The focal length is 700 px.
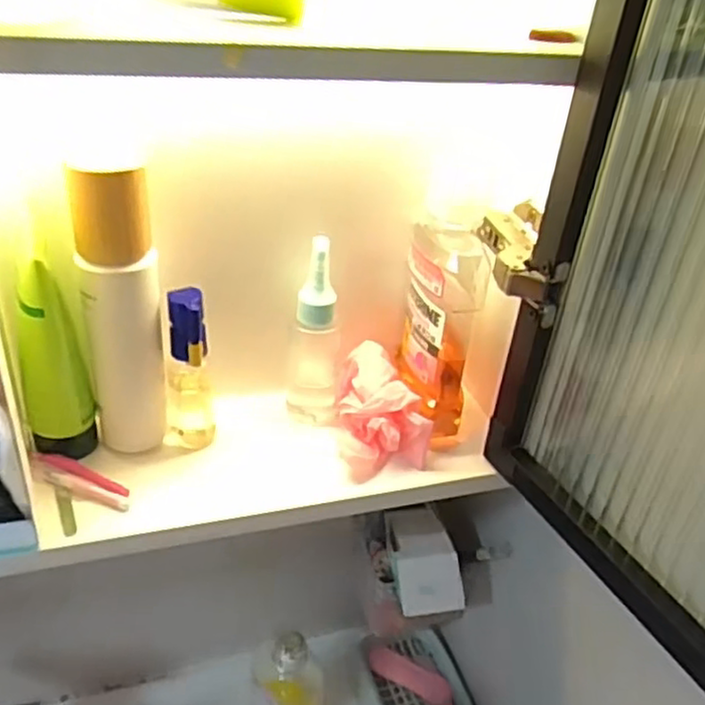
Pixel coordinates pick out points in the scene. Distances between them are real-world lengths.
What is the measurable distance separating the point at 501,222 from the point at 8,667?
57.8 centimetres

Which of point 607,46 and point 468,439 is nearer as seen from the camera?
point 607,46

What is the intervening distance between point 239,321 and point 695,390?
0.352 metres

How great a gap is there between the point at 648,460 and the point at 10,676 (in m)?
0.591

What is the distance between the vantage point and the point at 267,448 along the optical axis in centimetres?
44.6

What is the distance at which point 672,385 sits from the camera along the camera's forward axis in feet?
1.752

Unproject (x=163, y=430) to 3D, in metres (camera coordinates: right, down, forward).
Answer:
(-0.116, 0.048, 0.428)

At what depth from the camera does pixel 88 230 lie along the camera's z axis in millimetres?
344

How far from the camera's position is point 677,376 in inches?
20.83

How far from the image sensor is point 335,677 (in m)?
0.647

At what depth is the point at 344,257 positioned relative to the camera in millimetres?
439

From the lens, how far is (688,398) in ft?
1.777

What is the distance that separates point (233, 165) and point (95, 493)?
0.202 m

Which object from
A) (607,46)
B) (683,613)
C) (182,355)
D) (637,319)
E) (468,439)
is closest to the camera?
(607,46)

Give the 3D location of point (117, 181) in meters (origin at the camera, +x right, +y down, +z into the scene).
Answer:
(-0.112, -0.082, 0.334)

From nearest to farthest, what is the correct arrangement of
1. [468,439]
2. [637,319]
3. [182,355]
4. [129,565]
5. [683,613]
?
[683,613], [182,355], [468,439], [637,319], [129,565]

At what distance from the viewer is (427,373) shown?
1.409 ft

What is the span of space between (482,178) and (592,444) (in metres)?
0.249

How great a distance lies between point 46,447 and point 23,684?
13.72 inches

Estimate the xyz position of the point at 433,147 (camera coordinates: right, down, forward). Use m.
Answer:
(0.049, -0.126, 0.428)

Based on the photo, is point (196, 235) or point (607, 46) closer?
point (607, 46)

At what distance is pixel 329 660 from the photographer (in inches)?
25.59

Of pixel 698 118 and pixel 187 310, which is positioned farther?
pixel 698 118
